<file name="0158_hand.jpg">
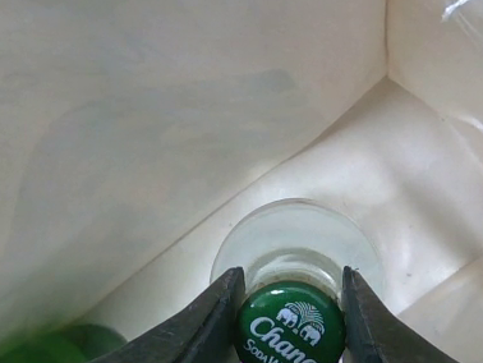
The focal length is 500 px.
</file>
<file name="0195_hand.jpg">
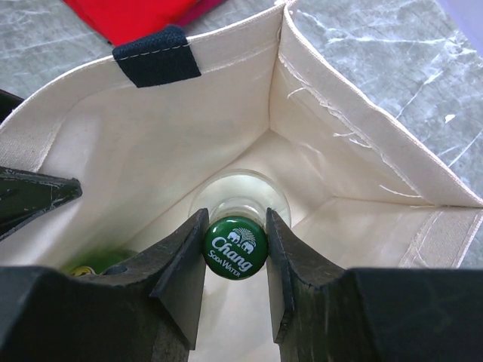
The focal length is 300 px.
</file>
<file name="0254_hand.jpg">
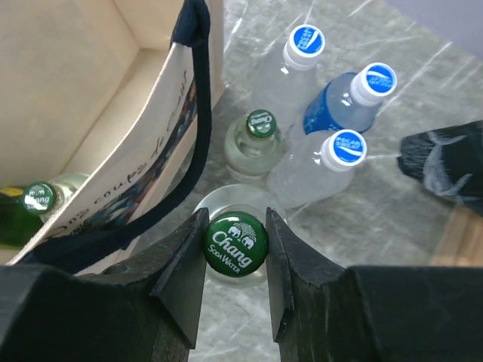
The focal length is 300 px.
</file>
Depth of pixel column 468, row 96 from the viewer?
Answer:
The camera is 48.3 centimeters from pixel column 468, row 96.
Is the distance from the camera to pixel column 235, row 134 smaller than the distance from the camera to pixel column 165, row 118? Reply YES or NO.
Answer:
NO
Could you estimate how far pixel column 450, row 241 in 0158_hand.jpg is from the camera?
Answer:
Its depth is about 28.8 centimeters.
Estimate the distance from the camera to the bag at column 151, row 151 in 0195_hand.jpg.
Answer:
About 25.3 centimeters.
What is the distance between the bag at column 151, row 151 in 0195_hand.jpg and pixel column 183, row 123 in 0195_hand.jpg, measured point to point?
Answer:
Somewhere around 4.3 centimeters.
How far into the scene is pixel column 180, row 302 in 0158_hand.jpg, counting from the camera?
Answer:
Depth: 32.6 centimeters.
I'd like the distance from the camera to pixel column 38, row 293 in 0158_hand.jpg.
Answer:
Somewhere near 24.2 centimeters.
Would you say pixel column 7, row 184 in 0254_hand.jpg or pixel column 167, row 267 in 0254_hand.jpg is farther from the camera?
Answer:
pixel column 7, row 184 in 0254_hand.jpg
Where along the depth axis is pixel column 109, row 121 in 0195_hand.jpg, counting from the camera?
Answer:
Maybe 18.6 centimeters.
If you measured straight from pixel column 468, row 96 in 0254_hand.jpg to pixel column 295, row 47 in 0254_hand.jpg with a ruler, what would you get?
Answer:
Close to 41.1 centimeters.
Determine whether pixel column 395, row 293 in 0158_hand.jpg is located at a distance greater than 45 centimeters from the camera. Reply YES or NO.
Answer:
NO
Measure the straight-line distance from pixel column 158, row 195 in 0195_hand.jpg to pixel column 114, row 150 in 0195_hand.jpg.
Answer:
Around 13.5 centimeters, point to point.
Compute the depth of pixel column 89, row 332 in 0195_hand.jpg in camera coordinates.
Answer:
About 3.0 centimeters.
